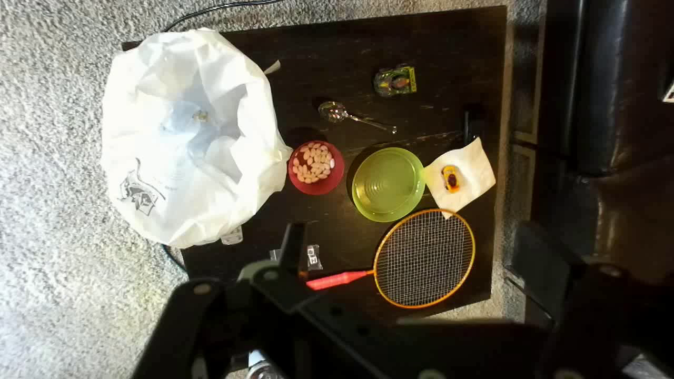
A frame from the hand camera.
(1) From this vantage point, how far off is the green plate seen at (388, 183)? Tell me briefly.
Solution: It's roughly 0.920 metres from the lens.
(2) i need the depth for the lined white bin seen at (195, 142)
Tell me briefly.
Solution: Approximately 0.582 metres.
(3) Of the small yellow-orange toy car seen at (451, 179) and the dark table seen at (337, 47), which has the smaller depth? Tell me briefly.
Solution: The dark table is closer.
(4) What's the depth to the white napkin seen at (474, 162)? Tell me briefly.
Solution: 0.955 metres from the camera.
